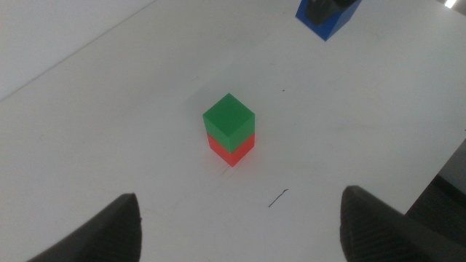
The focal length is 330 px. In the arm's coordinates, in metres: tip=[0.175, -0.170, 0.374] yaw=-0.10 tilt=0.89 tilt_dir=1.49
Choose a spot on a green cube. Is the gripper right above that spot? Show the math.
Green cube: pixel (228, 117)
Spot straight below the gripper: below the image
Gap right in the image: about -0.016 m
Gap up in the image: about 0.197 m
Image right, in the arm's axes = (cos(yaw), sin(yaw)) = (cos(-0.10), sin(-0.10)) = (0.995, -0.100)
Image up, in the arm's axes = (-sin(yaw), cos(yaw)) = (0.100, 0.995)
Move = gap right * image right + gap up * image up = -0.016 * (0.995, -0.100) + 0.197 * (0.100, 0.995) = (0.004, 0.198) m
Goal = tip + move = (0.175, -0.170) + (0.004, 0.198) = (0.179, 0.028) m
Distance to move = sqrt(0.004^2 + 0.198^2) = 0.198 m
Lined up (within 0.02 m)? 0.198 >= 0.02, so no
